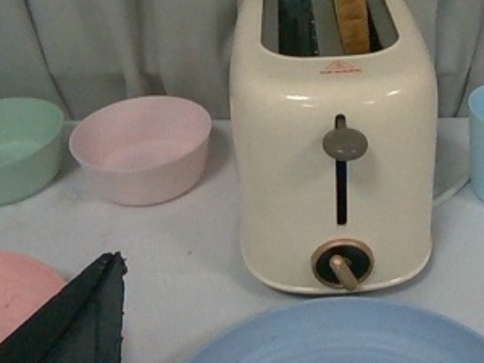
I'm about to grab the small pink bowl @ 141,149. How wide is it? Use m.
0.107 meters
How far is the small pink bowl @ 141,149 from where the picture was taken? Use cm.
57.1 centimeters
